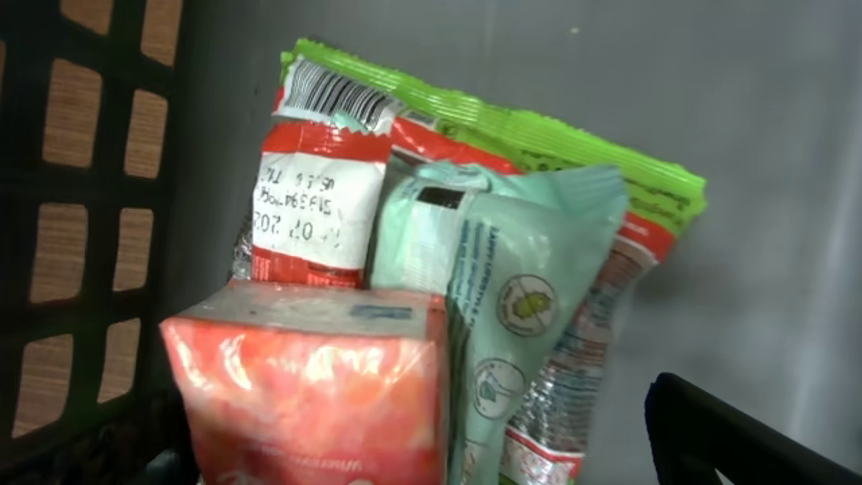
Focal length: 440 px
Prompt: Suppose the mint-green pouch is centered in the frame; which way should the camera turn to center the barcode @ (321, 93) instead, left or right?
Response: left

Prompt: Scanning the image column by column from left to right, which do you reach first, the barcode or the mint-green pouch?
Response: the barcode

Prompt: Sweeping your gaze down the frame from its upper edge, which would you notice first, the barcode or the red soft packet @ (321, 173)?
Response: the barcode

